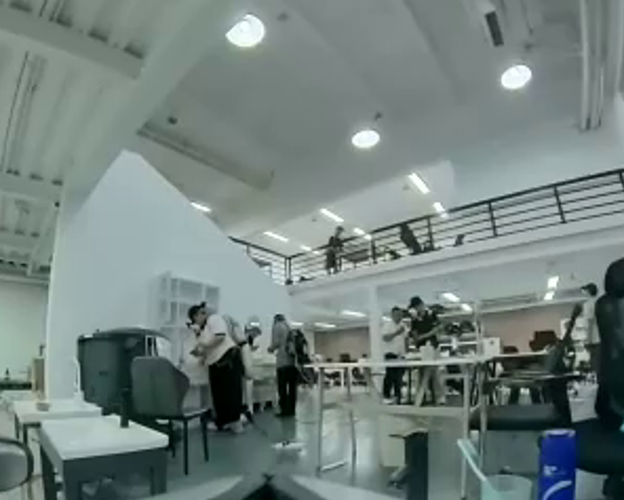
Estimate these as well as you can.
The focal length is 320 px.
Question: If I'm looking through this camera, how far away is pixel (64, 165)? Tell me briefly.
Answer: The depth is 2.34 m.

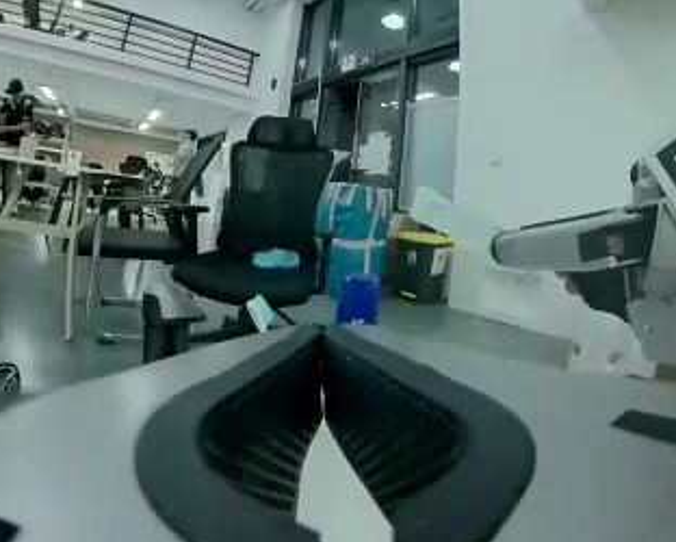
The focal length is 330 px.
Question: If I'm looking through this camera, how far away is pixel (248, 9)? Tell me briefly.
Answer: The depth is 4.82 m.

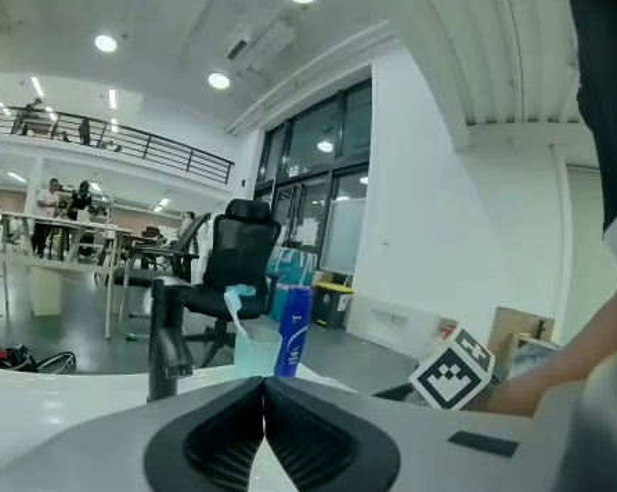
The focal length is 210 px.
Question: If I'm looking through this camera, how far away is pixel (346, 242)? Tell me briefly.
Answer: The depth is 3.50 m.

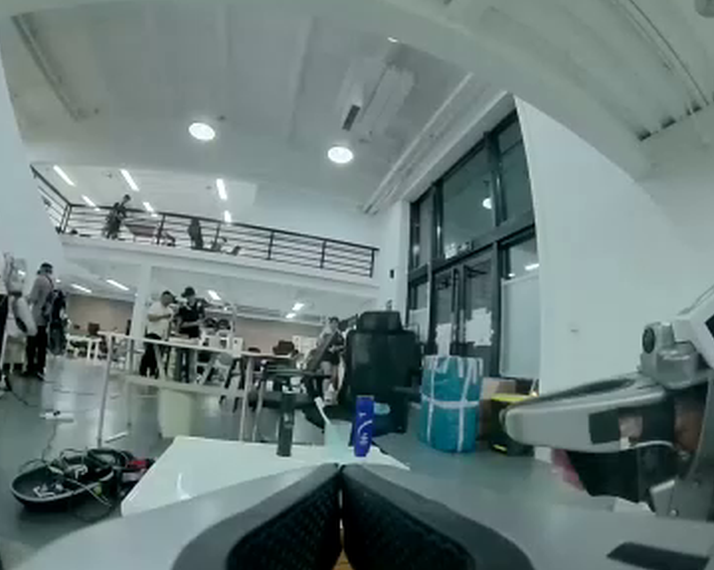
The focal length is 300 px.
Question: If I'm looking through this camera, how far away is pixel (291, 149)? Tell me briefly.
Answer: The depth is 6.31 m.

